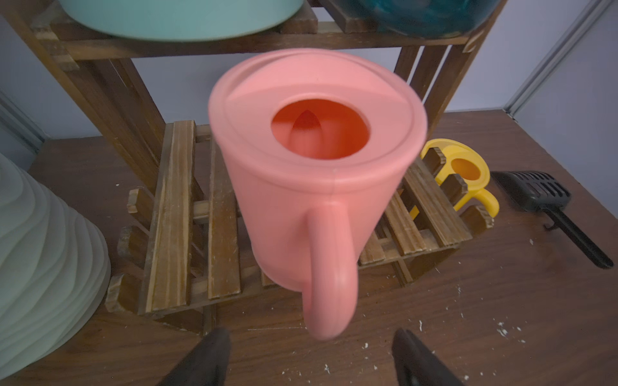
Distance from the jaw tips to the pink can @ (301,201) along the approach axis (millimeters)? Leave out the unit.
8

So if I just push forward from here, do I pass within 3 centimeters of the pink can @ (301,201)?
Nope

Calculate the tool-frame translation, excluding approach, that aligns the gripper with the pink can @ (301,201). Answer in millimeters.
left by 3 / up by 55

